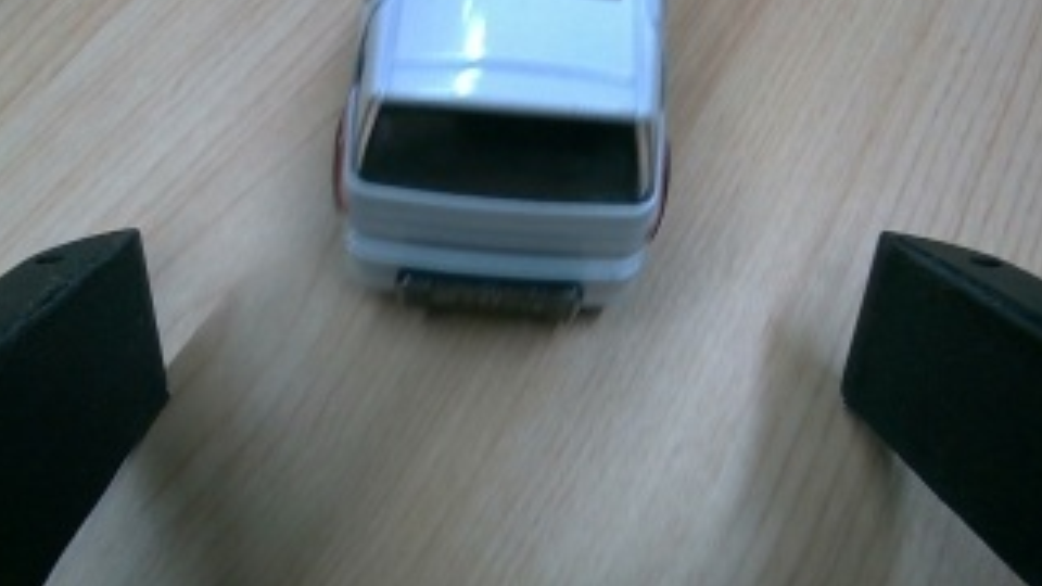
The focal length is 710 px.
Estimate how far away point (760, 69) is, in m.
0.12
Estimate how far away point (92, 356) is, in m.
0.07
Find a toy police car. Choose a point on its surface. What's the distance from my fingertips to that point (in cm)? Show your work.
Where the fingertips would meet: pixel (490, 255), depth ≈ 10.8 cm
Toy police car: pixel (503, 151), depth ≈ 7.8 cm
Forward = object depth - fingertip depth = 7.8 - 10.8 = -3.0 cm
Right of the fingertips ≈ 0.0 cm
Down from the fingertips ≈ -1.0 cm
Straight-line distance = √(forward² + right² + down²) = √((-3.0)² + 0.0² + (-1.0)²) = 3.2 cm
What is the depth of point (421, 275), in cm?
9.0
